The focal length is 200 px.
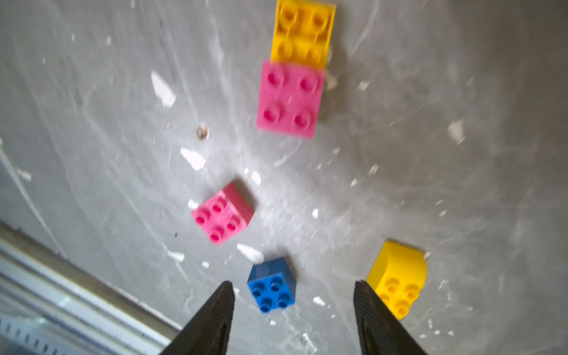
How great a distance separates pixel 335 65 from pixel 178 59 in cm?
10.8

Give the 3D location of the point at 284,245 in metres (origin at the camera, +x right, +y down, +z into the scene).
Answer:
(-0.005, 0.056, 0.177)

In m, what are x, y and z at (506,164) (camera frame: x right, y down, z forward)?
(0.156, -0.010, 0.145)

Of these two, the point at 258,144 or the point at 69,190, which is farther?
the point at 69,190

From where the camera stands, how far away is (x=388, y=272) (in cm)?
15.4

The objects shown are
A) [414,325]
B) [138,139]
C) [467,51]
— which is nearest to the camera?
[467,51]

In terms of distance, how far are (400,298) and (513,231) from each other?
0.341ft

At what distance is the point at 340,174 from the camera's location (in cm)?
15.4

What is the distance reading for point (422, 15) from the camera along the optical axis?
122 millimetres

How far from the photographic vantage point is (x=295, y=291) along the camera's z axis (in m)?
0.18

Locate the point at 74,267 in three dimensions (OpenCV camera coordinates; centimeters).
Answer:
(-21.8, 8.3, 20.1)

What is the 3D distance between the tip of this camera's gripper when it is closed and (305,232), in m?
0.08

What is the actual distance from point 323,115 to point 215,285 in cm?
17.8

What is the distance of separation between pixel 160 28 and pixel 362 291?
0.19 meters

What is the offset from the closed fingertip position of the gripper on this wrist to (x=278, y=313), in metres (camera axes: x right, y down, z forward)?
(-0.013, 0.076, 0.106)

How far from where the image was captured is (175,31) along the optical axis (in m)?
0.13

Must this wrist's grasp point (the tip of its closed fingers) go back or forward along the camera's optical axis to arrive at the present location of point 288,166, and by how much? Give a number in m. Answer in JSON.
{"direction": "forward", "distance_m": 0.060}

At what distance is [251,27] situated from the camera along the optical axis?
13.0 centimetres

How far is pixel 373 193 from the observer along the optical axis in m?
0.16

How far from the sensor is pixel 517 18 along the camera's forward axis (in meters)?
0.12

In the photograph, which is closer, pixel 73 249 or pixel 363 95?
pixel 363 95

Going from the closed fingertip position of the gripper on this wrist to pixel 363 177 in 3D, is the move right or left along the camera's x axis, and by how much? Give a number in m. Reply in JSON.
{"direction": "right", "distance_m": 0.055}

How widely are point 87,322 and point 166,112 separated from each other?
0.800 ft

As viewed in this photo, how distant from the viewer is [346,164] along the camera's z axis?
15.2 cm

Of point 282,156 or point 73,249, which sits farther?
point 73,249

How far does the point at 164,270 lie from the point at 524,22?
1.059 feet

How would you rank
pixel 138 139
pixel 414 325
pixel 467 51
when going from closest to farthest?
pixel 467 51
pixel 138 139
pixel 414 325
